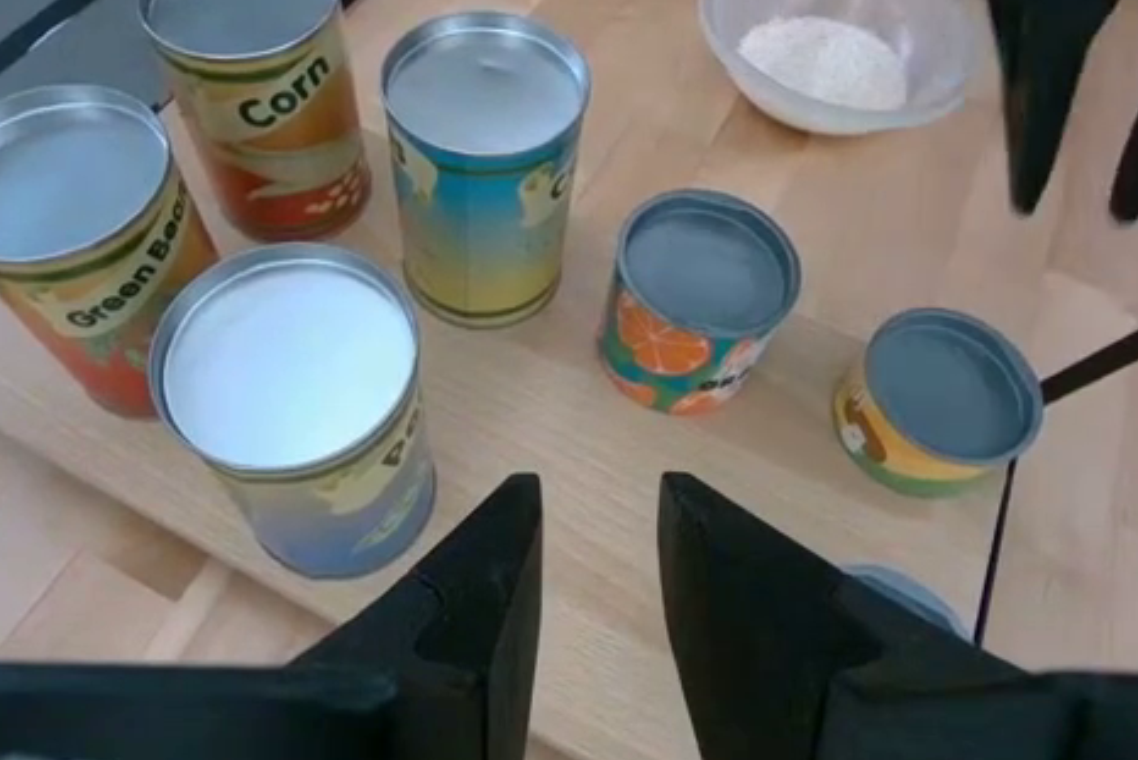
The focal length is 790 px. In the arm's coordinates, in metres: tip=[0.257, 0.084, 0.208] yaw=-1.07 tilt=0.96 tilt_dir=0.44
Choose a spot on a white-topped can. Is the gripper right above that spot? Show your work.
White-topped can: pixel (289, 401)
Going straight down, the gripper lands at: (503, 758)
Offset right in the picture ≈ -0.063 m
Offset up in the picture ≈ 0.058 m
Picture right, in the arm's axes = (cos(yaw), sin(yaw)) = (cos(-1.07), sin(-1.07)) = (0.480, -0.877)
Picture up, in the arm's axes = (-sin(yaw), cos(yaw)) = (0.877, 0.480)
Move = offset right × picture right + offset up × picture up = -0.063 × (0.480, -0.877) + 0.058 × (0.877, 0.480) = (0.021, 0.083) m
Goal = tip + move = (0.257, 0.084) + (0.021, 0.083) = (0.278, 0.167) m
Distance to move = √(0.021² + 0.083²) = 0.086 m
Lined up (within 0.02 m)? 0.086 ≥ 0.02, so no
